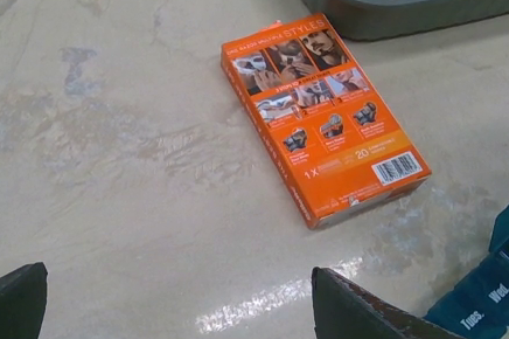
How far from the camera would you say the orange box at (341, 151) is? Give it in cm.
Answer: Approx. 34.7 cm.
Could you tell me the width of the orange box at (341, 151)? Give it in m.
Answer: Approx. 0.101 m.
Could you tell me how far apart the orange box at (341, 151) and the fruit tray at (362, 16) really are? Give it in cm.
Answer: Approx. 12.4 cm.
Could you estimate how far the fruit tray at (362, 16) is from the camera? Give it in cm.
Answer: Approx. 37.9 cm.
